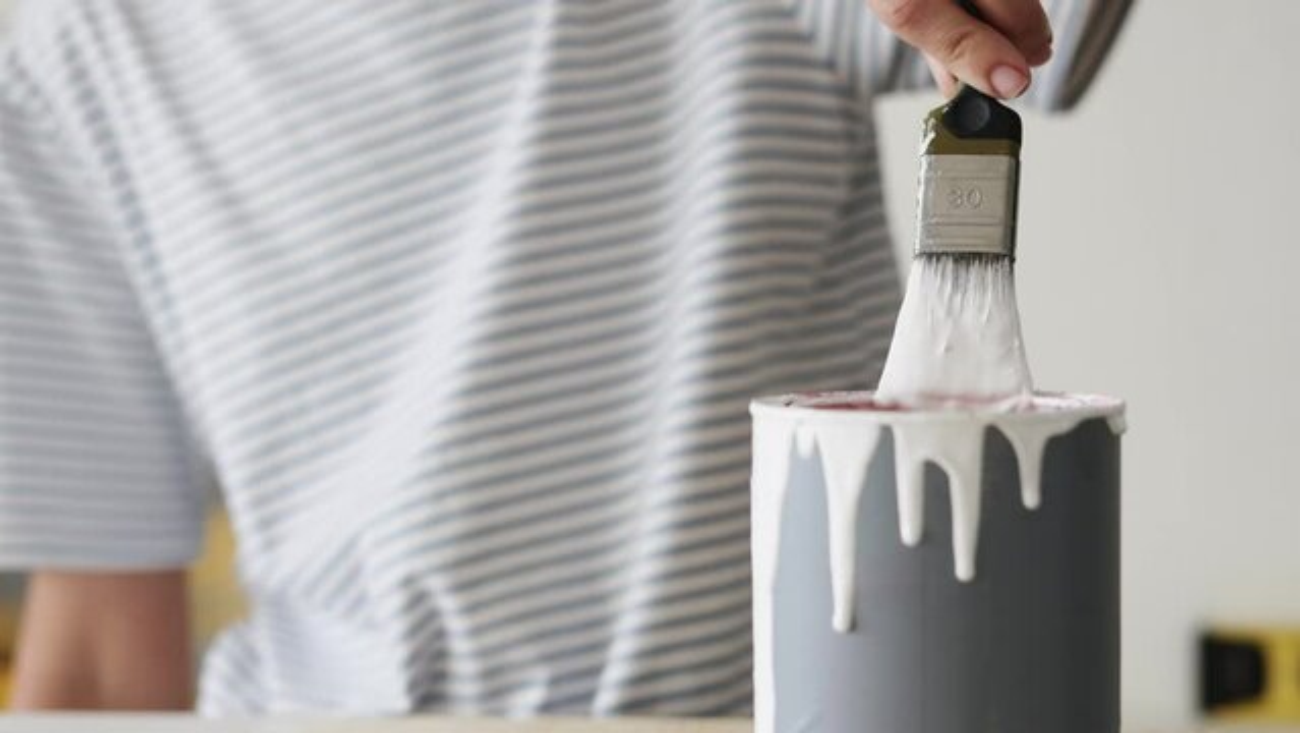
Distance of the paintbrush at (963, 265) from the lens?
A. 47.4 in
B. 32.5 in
B
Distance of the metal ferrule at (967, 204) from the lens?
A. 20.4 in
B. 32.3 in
B
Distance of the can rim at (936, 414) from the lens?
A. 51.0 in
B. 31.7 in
B
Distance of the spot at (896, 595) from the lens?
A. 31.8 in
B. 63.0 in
A
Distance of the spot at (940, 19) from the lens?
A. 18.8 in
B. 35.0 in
B
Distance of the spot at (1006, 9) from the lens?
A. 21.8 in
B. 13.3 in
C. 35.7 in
C
